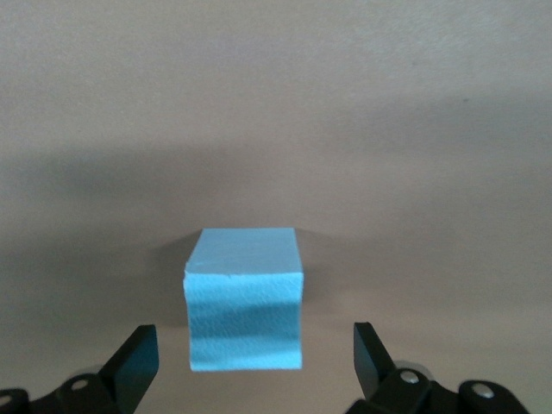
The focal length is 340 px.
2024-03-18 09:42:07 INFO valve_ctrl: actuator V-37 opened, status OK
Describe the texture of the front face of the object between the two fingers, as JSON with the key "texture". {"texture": "slightly rough and bumpy, like foam"}
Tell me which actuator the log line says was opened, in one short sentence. The log line says actuator V-37 was opened.
Give the depth of the blue block seen at [246, 297] relative to the camera. Reply in plain English. Its depth is about 14.7 centimeters.
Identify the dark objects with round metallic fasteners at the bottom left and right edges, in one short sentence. They are the fingers of a gripper.
Who's farther from the camera here, the spot at pixel [481, 304] or the spot at pixel [154, 17]? Reply in plain English. It would be the spot at pixel [481, 304].
please estimate depth for the spot at pixel [166, 304]
Reply in plain English. I'd estimate 22.7 centimeters.
How much distance separates the camera from the spot at pixel [332, 57]? Reply in plain English. Approximately 18.6 centimeters.
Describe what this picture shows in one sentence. A light blue block sits on a plain greyish-brown surface, with two black gripper fingers reaching in from the bottom corners.
